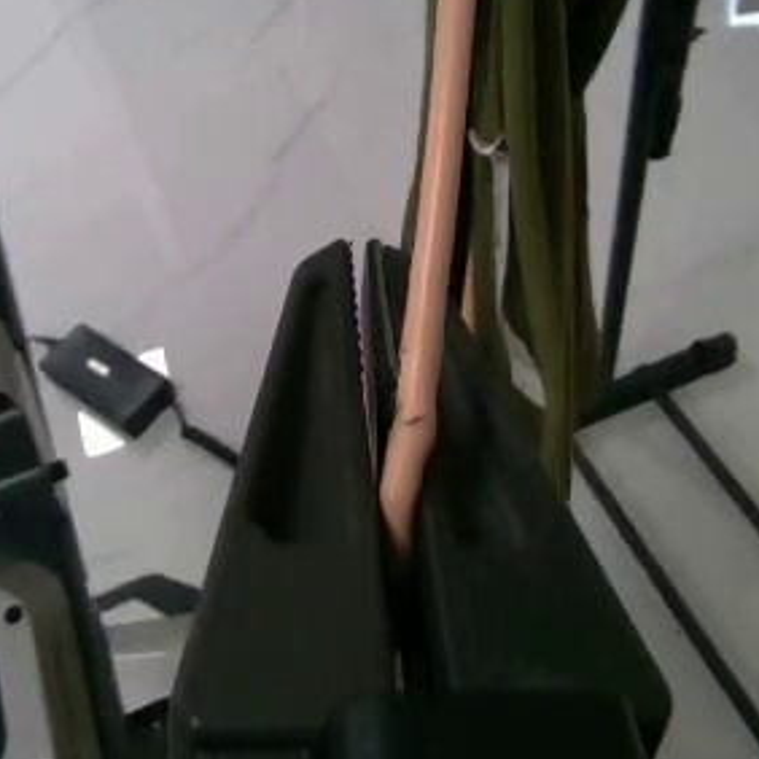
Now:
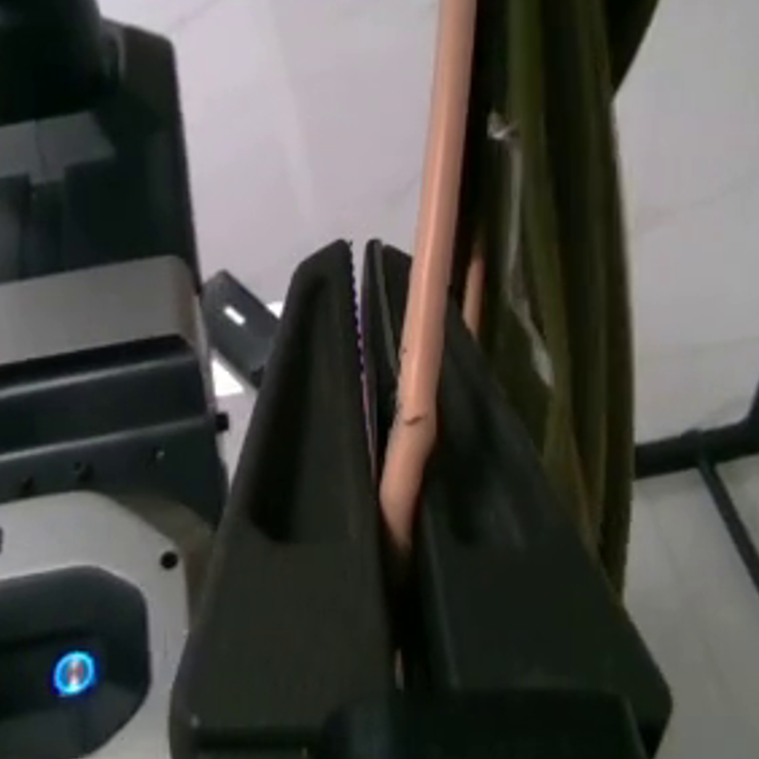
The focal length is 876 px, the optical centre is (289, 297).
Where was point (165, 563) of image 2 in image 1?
[10, 619]
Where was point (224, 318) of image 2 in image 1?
[87, 370]
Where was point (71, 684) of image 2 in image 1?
out of view
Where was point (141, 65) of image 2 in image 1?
out of view
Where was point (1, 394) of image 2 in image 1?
out of view
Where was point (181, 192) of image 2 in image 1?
out of view
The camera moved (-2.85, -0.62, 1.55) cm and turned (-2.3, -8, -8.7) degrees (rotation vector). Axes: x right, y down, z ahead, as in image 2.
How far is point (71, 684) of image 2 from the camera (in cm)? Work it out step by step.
Match in image 1: out of view, so can't triangulate
Estimated depth ≈ 32.6 cm
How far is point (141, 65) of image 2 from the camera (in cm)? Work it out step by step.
Match in image 1: out of view, so can't triangulate
Estimated depth ≈ 51.8 cm
